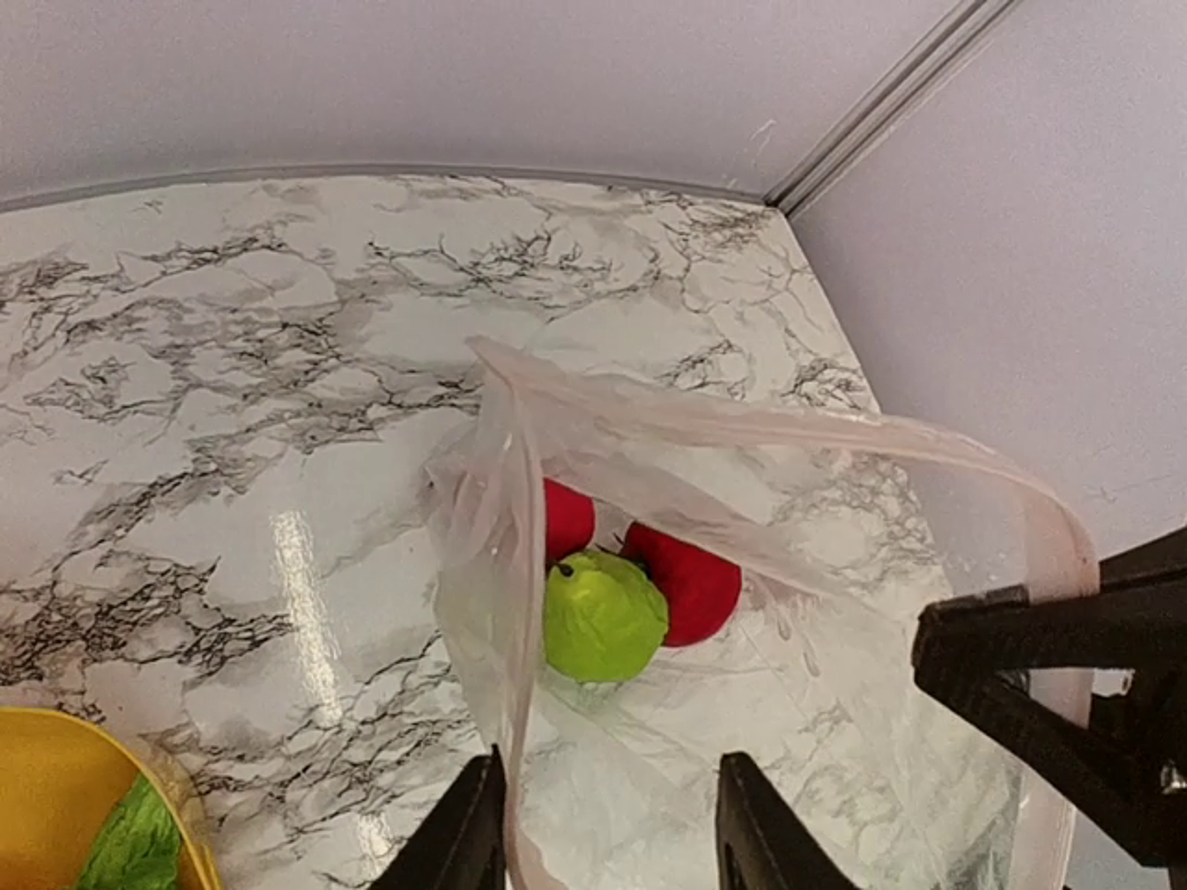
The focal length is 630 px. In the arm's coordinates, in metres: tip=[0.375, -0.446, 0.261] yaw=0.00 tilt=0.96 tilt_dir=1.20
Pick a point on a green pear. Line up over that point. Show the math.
Green pear: pixel (603, 610)
Going straight down, the gripper lands at: (397, 740)
Offset right in the picture ≈ 0.075 m
Offset up in the picture ≈ 0.063 m
Picture right, in the arm's axes = (cos(yaw), sin(yaw)) = (cos(0.00), sin(0.00)) = (1.000, 0.000)
Picture up, in the arm's axes = (-sin(yaw), cos(yaw)) = (0.000, 1.000)
Move = offset right × picture right + offset up × picture up = 0.075 × (1.000, 0.000) + 0.063 × (0.000, 1.000) = (0.075, 0.063) m
New position = tip + move = (0.375, -0.446) + (0.075, 0.063) = (0.450, -0.383) m
Distance to move = √(0.075² + 0.063²) = 0.098 m
Lined up before moving (within 0.02 m)? 0.098 ≥ 0.02, so no
